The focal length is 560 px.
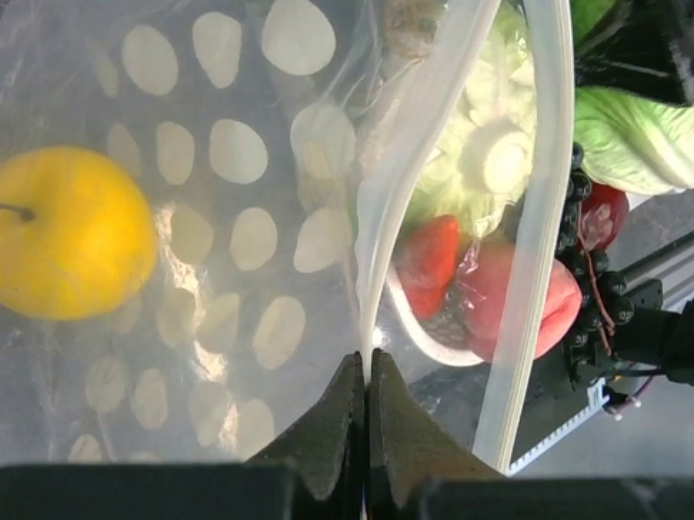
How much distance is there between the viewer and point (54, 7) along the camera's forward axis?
11.59 inches

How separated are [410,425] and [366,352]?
4.3 cm

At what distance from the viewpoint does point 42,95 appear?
29.2 centimetres

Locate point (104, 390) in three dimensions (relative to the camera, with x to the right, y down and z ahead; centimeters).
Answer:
(-13.7, 7.4, 31.8)

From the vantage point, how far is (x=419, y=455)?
0.081 m

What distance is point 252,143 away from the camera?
32.3 cm

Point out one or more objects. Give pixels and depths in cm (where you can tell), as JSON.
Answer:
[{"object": "round yellow toy fruit", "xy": [59, 230], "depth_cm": 25.3}, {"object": "whitish press-seal zipper", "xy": [537, 236]}]

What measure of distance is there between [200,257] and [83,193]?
0.083 m

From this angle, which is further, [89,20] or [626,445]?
[626,445]

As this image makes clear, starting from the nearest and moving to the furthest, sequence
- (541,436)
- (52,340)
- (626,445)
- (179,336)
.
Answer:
1. (52,340)
2. (179,336)
3. (541,436)
4. (626,445)

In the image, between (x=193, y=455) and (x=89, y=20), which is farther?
(x=193, y=455)

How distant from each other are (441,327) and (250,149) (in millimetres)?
153

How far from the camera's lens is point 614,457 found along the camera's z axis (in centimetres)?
65.9

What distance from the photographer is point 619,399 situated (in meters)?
0.639

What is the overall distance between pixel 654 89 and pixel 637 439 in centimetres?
55.7

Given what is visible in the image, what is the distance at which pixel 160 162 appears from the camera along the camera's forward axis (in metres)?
0.319

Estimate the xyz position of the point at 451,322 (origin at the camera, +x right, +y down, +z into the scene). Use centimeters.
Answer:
(6.3, 3.8, 33.3)

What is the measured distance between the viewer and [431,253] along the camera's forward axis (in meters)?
0.281
